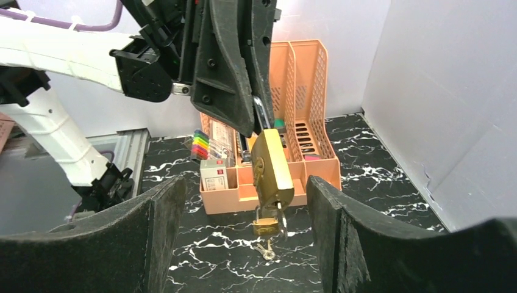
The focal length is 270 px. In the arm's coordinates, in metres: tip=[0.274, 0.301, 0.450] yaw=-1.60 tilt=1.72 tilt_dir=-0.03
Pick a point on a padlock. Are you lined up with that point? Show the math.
Padlock: pixel (272, 165)
Where the gripper would land if lowered vertically: below the image
Gap right in the image: about 0.015 m
Gap up in the image: about 0.001 m
Image right, in the arm's axes = (cos(yaw), sin(yaw)) = (cos(-1.60), sin(-1.60)) = (-0.029, -1.000)
Image up, in the arm's axes = (-sin(yaw), cos(yaw)) = (1.000, -0.029)
Move = gap right * image right + gap up * image up = 0.015 * (-0.029, -1.000) + 0.001 * (1.000, -0.029) = (0.001, -0.015) m
Target = tip + move = (0.274, 0.301) + (0.001, -0.015) = (0.275, 0.286) m
Distance to move = sqrt(0.001^2 + (-0.015)^2) = 0.015 m
Lined up (within 0.02 m)? 0.015 < 0.02, so yes
